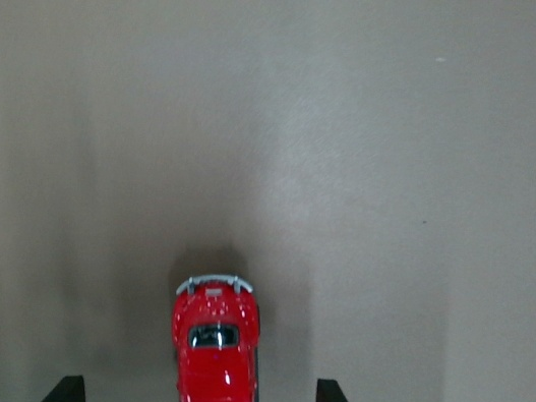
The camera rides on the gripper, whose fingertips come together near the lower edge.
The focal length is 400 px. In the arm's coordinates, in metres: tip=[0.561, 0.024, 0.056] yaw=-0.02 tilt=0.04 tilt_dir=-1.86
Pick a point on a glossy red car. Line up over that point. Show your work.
Glossy red car: pixel (215, 325)
Spot straight below the gripper: (207, 367)
Offset right in the image: about 0.004 m
Offset up in the image: about 0.019 m
Image right, in the arm's axes = (cos(yaw), sin(yaw)) = (cos(-0.02), sin(-0.02)) = (1.000, -0.020)
Image up, in the arm's axes = (-sin(yaw), cos(yaw)) = (0.020, 1.000)
Move = offset right * image right + offset up * image up = 0.004 * (1.000, -0.020) + 0.019 * (0.020, 1.000) = (0.004, 0.019) m
Target = tip + move = (0.561, 0.024) + (0.004, 0.019) = (0.565, 0.043) m
Distance to move = sqrt(0.004^2 + 0.019^2) = 0.019 m
Lined up before moving (within 0.02 m)? 0.019 < 0.02, so yes
